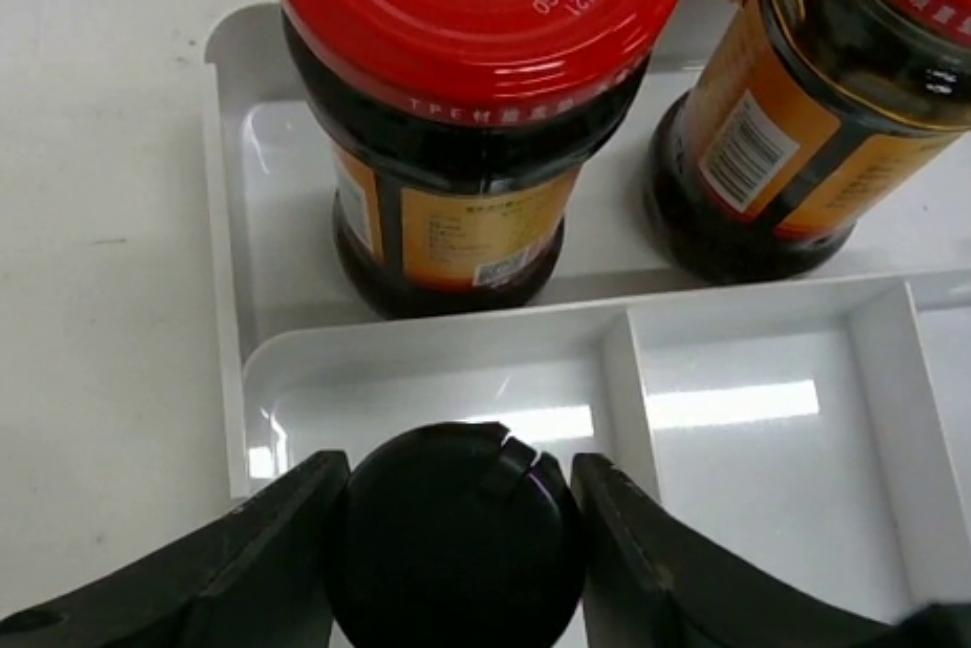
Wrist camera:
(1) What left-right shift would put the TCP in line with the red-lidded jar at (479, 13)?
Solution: right by 0.4 centimeters
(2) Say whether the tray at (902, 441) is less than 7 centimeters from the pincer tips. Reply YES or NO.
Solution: NO
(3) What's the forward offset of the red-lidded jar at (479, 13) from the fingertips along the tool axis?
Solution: approx. 3.4 centimeters
